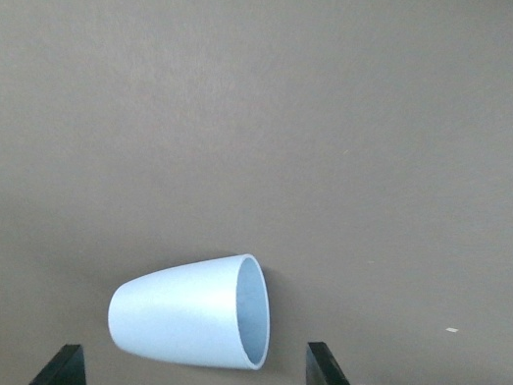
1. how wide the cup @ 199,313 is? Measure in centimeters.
6.8
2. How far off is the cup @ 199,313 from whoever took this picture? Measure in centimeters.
24.2
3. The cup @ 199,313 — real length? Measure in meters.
0.117
